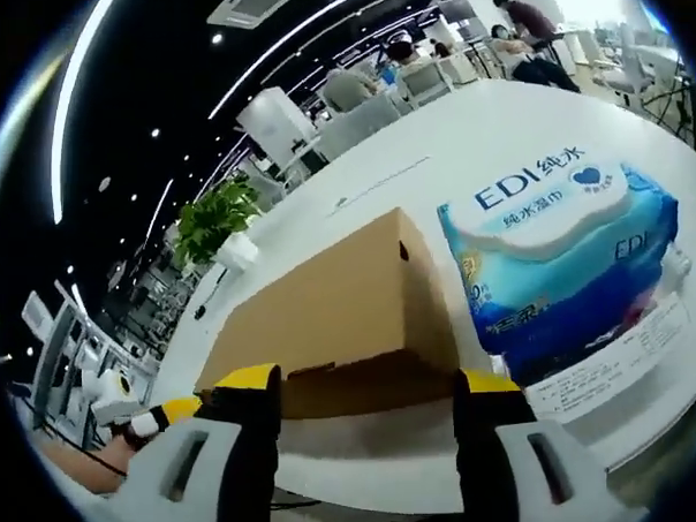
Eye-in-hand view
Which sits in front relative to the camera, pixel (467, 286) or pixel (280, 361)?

Pixel (467, 286).

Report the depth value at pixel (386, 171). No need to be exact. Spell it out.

Fifty-eight centimetres.

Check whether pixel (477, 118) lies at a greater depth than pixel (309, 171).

No.

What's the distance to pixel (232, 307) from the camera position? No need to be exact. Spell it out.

Sixty-nine centimetres.

